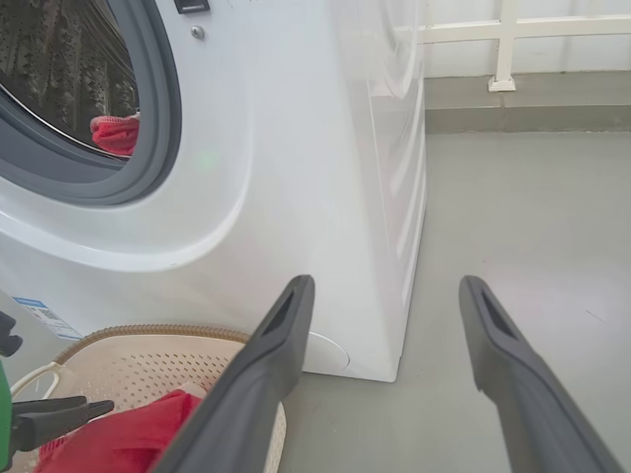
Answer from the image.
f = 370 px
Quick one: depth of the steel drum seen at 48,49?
55.0 centimeters.
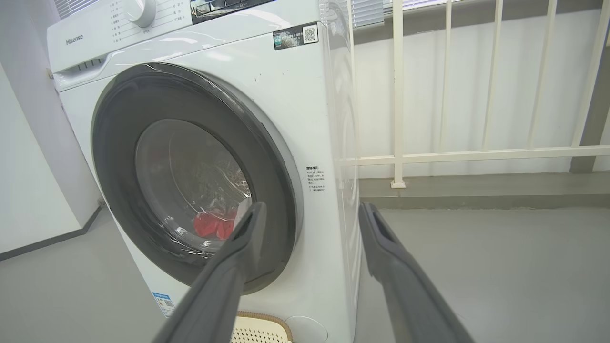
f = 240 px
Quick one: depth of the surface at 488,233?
85.6 centimeters.
